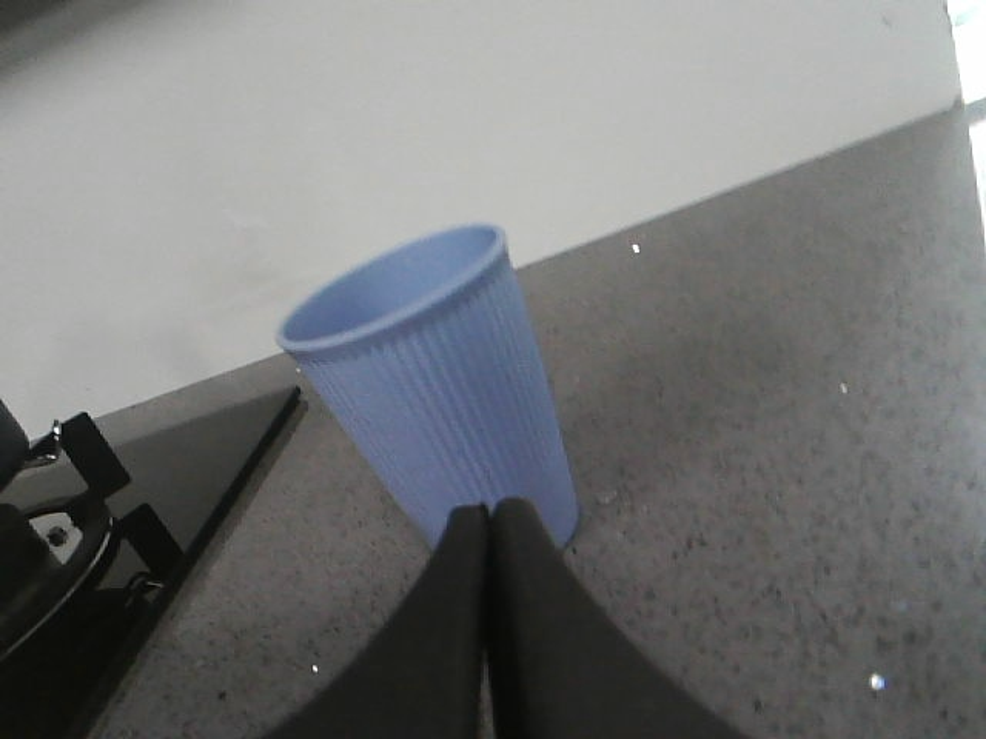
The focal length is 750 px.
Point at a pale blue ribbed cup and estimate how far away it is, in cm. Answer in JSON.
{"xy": [416, 345], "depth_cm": 21.8}
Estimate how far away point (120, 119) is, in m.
0.551
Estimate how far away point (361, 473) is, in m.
0.379
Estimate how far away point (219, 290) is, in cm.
59.9
